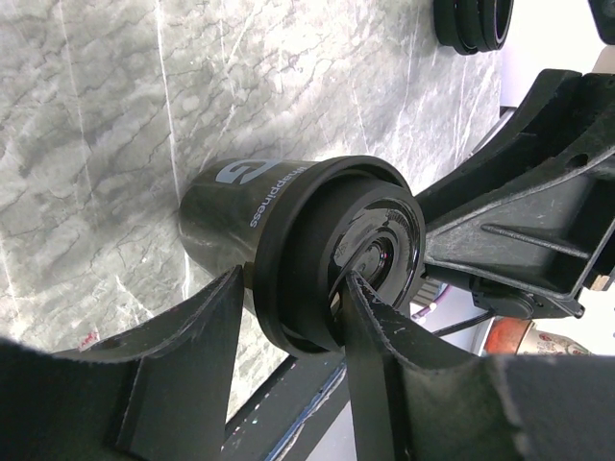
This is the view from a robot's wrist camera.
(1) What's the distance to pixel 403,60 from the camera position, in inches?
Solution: 12.5 inches.
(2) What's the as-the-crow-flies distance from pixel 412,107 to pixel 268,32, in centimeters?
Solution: 18.1 centimeters.
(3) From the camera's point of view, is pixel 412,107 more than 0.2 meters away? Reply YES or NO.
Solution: YES.
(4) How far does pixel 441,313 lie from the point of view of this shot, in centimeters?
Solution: 53.7 centimeters.
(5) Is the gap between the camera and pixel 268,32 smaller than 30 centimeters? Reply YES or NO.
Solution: YES.
